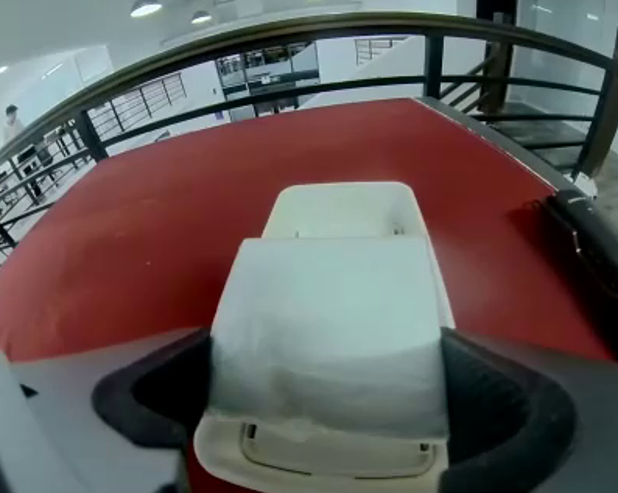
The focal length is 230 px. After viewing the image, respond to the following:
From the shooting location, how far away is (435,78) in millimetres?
680

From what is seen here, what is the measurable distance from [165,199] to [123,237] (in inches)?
3.91

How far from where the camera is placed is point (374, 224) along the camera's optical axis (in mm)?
230

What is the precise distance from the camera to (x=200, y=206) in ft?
1.151

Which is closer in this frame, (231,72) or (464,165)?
(464,165)

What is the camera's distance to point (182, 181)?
42.6cm

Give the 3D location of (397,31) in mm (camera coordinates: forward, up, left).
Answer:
(555, 705, -293)

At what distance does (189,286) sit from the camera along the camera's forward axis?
241 mm

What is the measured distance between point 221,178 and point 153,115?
6.993 metres

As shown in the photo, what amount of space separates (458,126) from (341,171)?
13.02 inches

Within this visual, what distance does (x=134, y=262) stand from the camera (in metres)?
0.280

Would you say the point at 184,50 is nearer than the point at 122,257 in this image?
No

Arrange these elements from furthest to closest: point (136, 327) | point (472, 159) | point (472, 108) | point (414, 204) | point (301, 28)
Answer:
point (472, 108) > point (301, 28) > point (472, 159) > point (136, 327) > point (414, 204)

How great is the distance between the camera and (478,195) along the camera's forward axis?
0.893 ft

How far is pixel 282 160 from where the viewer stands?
0.418 metres

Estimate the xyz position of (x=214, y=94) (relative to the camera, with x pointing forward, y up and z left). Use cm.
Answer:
(664.3, 507.2, 329.4)

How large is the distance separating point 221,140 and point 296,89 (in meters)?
0.378

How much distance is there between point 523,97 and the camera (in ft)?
8.352

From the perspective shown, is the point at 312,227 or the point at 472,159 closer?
the point at 312,227

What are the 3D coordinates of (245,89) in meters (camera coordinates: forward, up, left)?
(6.968, 5.433, 2.304)

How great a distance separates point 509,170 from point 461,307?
29.1 cm

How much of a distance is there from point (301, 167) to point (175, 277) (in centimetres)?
26.3

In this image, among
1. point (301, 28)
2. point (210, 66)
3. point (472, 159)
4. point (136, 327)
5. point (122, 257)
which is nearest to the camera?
point (136, 327)
